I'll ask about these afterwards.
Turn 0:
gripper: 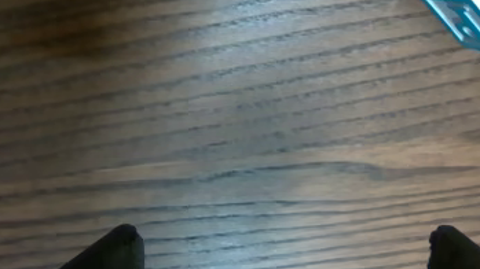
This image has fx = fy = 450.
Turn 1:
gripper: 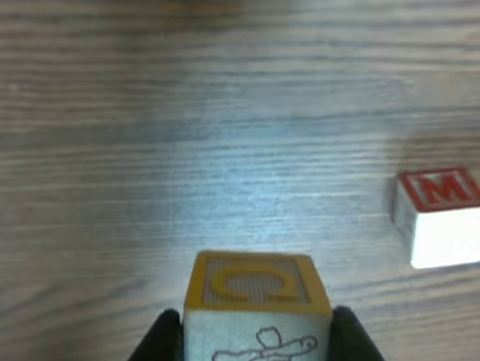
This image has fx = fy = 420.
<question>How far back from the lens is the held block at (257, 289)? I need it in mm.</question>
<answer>around 90 mm</answer>
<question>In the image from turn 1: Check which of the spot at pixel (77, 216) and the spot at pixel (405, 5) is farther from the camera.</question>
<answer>the spot at pixel (77, 216)</answer>
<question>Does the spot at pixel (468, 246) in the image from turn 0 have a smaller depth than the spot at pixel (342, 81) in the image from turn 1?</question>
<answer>yes</answer>
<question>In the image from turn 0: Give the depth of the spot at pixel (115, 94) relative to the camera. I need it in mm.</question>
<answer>around 142 mm</answer>
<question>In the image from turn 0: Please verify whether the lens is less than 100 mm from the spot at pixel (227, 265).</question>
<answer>no</answer>
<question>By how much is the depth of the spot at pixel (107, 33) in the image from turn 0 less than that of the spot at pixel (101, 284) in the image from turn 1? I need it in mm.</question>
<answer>93 mm</answer>
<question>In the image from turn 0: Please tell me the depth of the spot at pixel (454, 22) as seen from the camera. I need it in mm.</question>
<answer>around 141 mm</answer>
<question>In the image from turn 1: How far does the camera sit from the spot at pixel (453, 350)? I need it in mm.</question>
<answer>around 267 mm</answer>
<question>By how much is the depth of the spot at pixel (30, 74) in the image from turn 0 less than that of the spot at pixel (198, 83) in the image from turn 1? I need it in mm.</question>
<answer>30 mm</answer>
